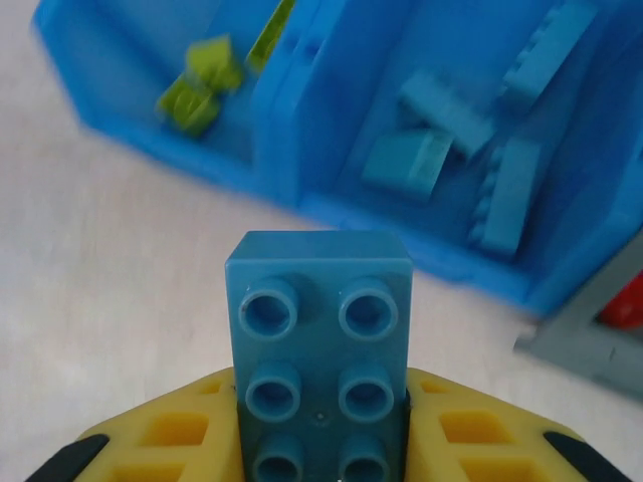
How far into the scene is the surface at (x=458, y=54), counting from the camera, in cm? Looks like 27.7 cm.
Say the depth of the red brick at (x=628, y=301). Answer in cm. I'd estimate 21.3 cm.
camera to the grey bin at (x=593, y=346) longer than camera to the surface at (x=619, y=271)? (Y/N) Y.
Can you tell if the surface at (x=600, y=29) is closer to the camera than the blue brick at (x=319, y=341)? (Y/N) N.
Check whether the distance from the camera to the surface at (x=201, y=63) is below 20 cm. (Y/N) N.
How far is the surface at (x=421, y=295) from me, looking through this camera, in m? About 0.258 m.
